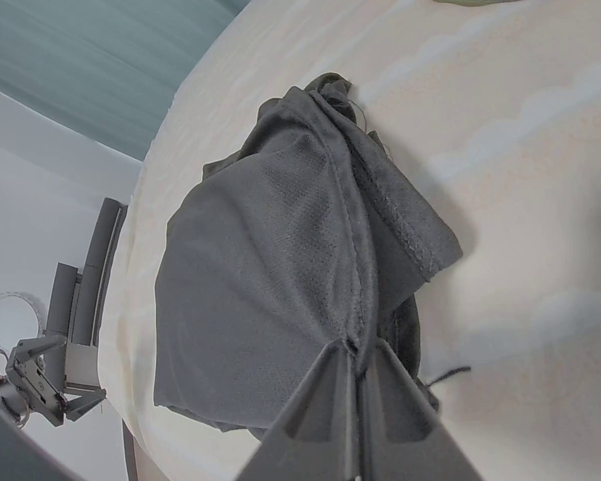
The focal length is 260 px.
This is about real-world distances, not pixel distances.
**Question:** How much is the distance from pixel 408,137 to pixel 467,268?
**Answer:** 7.2 cm

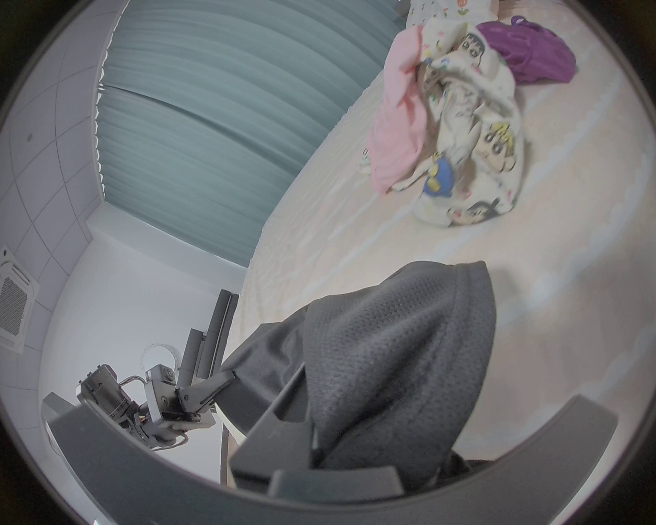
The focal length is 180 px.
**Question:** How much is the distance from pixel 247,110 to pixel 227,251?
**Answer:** 180.6 cm

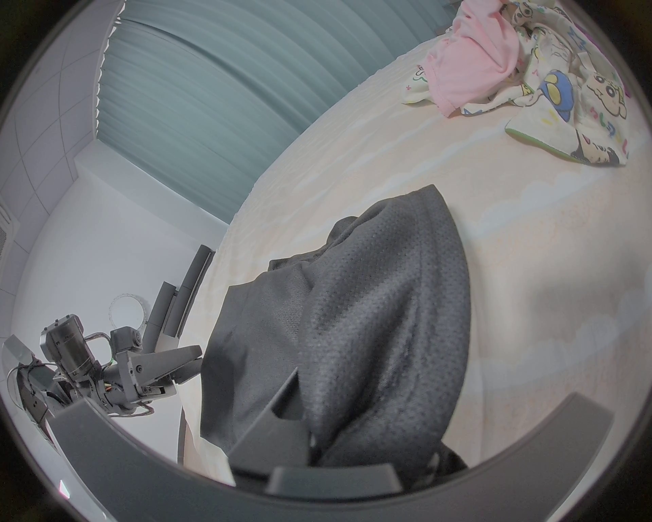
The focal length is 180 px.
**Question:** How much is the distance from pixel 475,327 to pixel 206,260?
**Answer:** 256.6 cm

